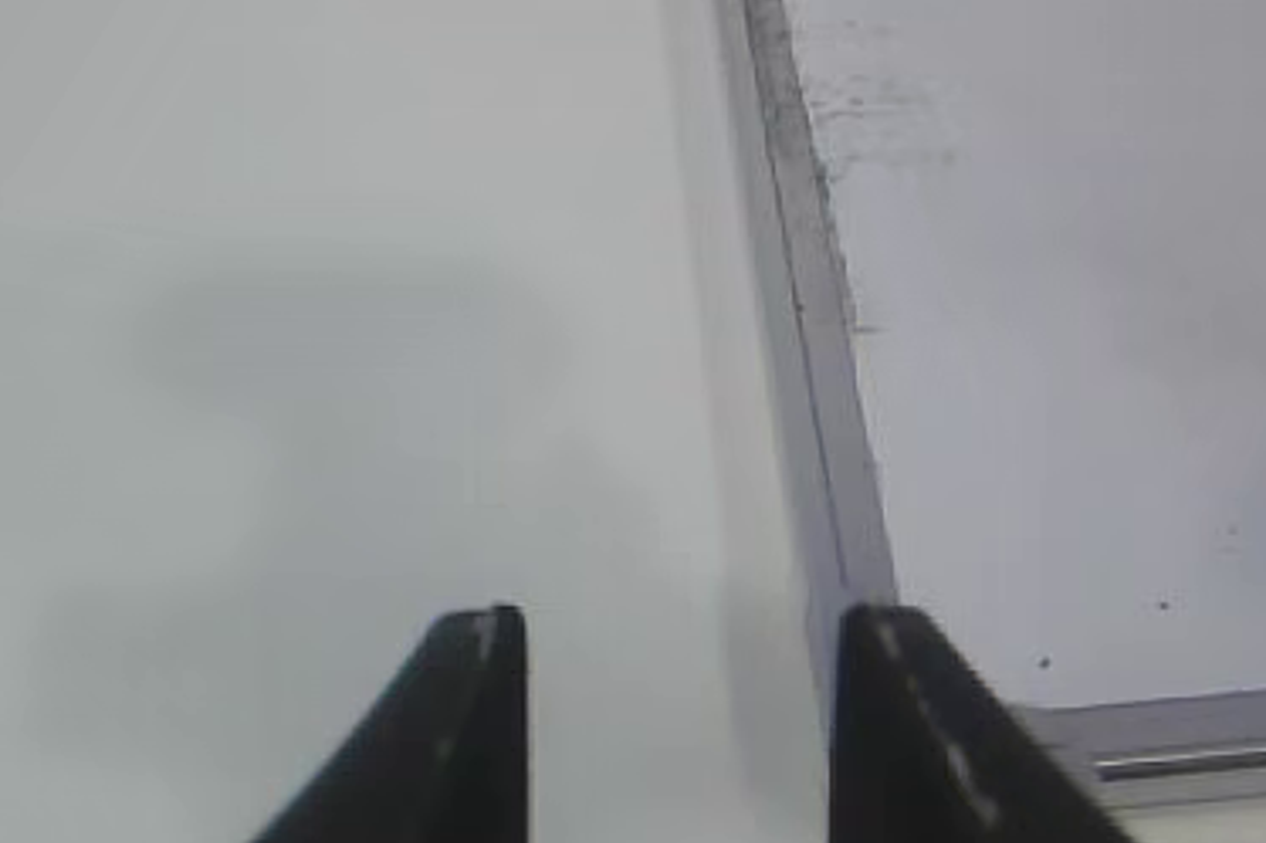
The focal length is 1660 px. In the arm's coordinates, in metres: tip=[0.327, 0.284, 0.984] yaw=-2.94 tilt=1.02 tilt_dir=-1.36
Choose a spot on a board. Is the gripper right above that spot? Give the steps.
Board: pixel (1189, 384)
Going straight down, the gripper lands: below the image
Offset right in the image ≈ 0.110 m
Offset up in the image ≈ 0.159 m
Image right, in the arm's axes = (cos(yaw), sin(yaw)) = (cos(-2.94), sin(-2.94)) = (-0.980, -0.200)
Image up, in the arm's axes = (-sin(yaw), cos(yaw)) = (0.200, -0.980)
Move = offset right × image right + offset up × image up = 0.110 × (-0.980, -0.200) + 0.159 × (0.200, -0.980) = (-0.076, -0.178) m
New position = tip + move = (0.327, 0.284) + (-0.076, -0.178) = (0.251, 0.106) m
Distance to move = √((-0.076)² + (-0.178)²) = 0.194 m
Lined up (within 0.02 m)? 0.194 ≥ 0.02, so no
